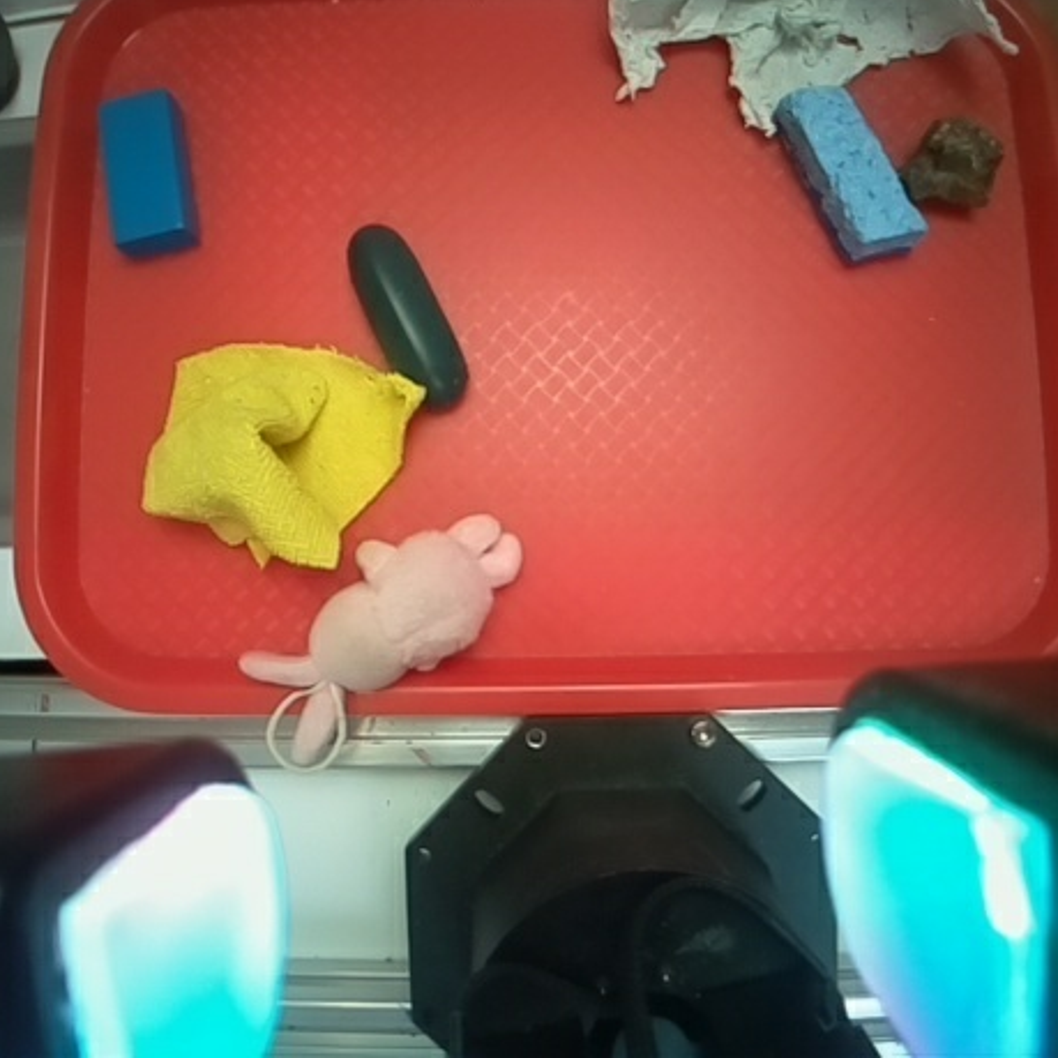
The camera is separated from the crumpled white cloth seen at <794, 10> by 0.292 m.
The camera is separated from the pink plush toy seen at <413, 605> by 0.262 m.
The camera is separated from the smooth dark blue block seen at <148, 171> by 0.287 m.
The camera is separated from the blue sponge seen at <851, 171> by 0.287 m.
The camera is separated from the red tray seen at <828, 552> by 0.291 m.
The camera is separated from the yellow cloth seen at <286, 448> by 0.280 m.
